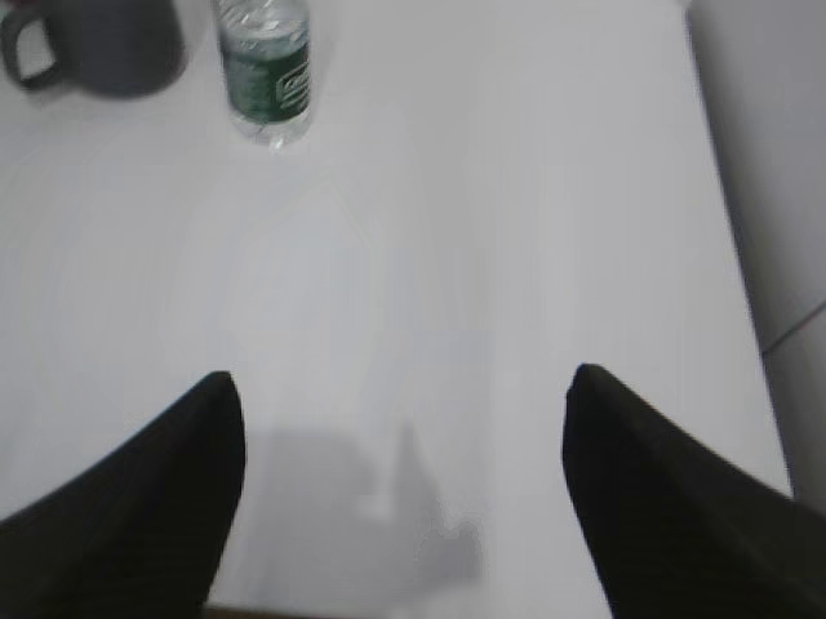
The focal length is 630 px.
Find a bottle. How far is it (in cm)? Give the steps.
Position in the image: (262, 32)
Edges: (225, 74), (309, 73)
Size in the image = √((309 − 225)² + (74 − 73)²) = 84 px
True size ≈ 5.0 cm
Depth = focal length × true size / size in the image = 630 × 5.0 / 84 = 37.5 cm
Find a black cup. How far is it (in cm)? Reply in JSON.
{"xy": [119, 48], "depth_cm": 40.9}
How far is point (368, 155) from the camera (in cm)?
45.9
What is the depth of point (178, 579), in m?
0.090
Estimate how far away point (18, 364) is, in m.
0.337
